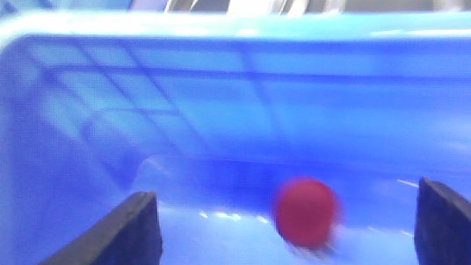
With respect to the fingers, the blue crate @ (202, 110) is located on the left.
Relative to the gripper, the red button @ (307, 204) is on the right.
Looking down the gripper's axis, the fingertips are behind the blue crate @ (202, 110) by seventeen centimetres.
